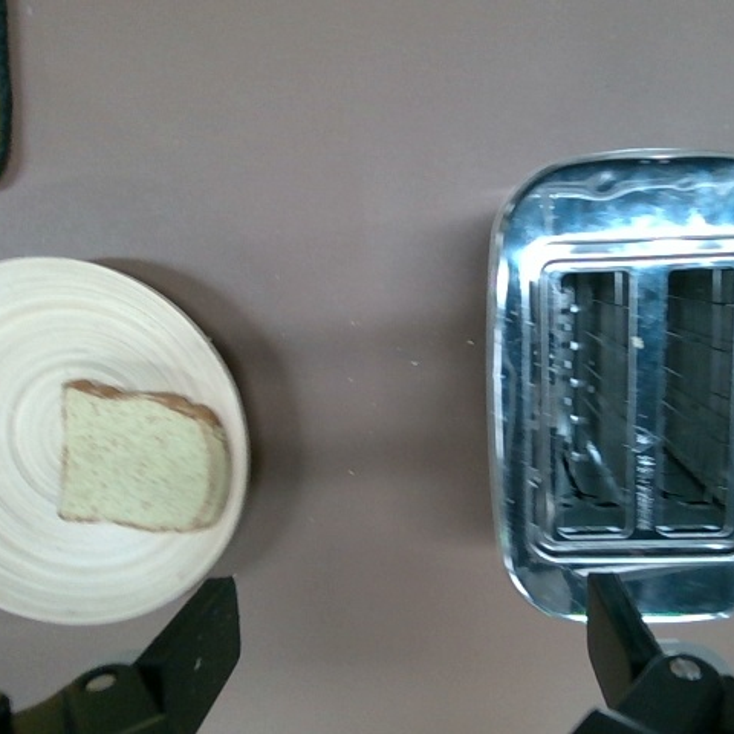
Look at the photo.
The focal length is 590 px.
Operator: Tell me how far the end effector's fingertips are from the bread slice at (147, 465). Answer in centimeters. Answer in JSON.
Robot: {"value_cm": 39.6}
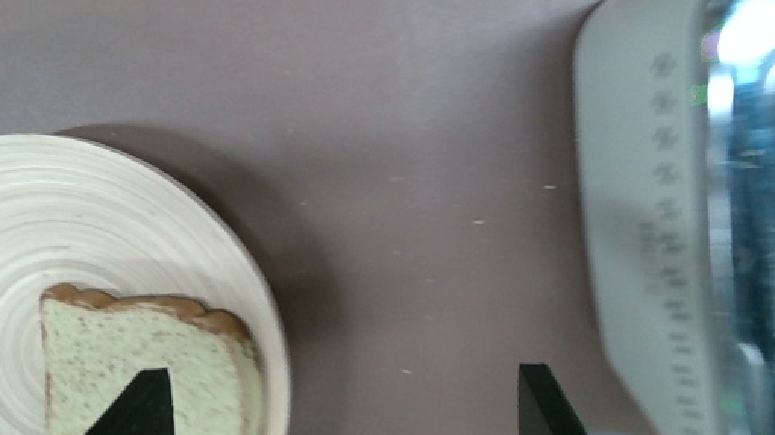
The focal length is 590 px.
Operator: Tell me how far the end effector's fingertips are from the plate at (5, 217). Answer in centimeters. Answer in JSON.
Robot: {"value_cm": 30.2}
